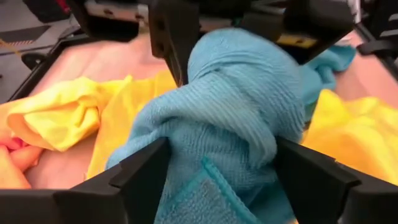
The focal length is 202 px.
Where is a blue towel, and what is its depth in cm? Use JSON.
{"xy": [236, 106], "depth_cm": 9.1}
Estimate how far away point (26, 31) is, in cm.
319.4
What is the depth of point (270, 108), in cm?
9.3
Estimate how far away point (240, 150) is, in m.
0.097
